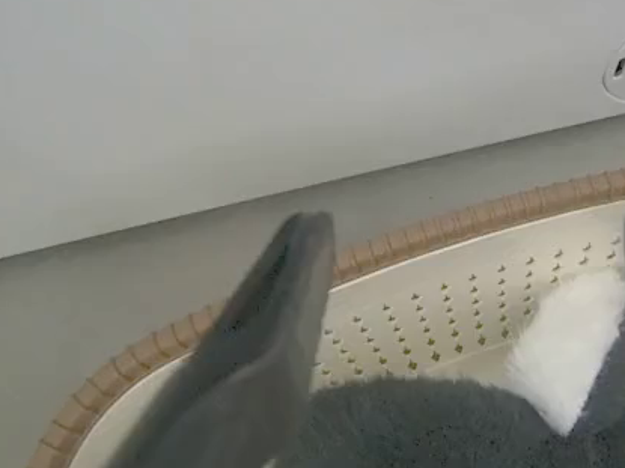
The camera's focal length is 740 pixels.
### depth of the surface at (220, 47)
(1) 28.7 centimeters
(2) 14.6 centimeters
(3) 7.4 centimeters
(4) 3.8 centimeters
1

### Guess how far the surface at (524, 57) is from the lens.
(1) 54.4 centimeters
(2) 32.1 centimeters
2

### how far away is the surface at (440, 268) from the camera in this shot
(1) 52.3 centimeters
(2) 96.7 centimeters
(3) 179.1 centimeters
(4) 28.2 centimeters
4

### I'm wondering how far the surface at (440, 268) is from the surface at (451, 283).
(1) 2.5 centimeters
(2) 1.4 centimeters
2

### Compute the depth of the surface at (461, 62) in camera coordinates.
(1) 18.4 centimeters
(2) 6.1 centimeters
(3) 10.6 centimeters
(4) 31.9 centimeters
4

### How far away from the viewer does the surface at (451, 283) sit?
(1) 57.6 centimeters
(2) 223.3 centimeters
(3) 113.4 centimeters
(4) 29.3 centimeters
4

### Estimate, in the real 3D scene, the distance from the surface at (399, 313) to the surface at (524, 57).
(1) 3.1 centimeters
(2) 1.5 centimeters
(3) 6.3 centimeters
(4) 12.8 centimeters
4

### Distance of the surface at (399, 313) from the lens?
(1) 18.1 centimeters
(2) 30.4 centimeters
2

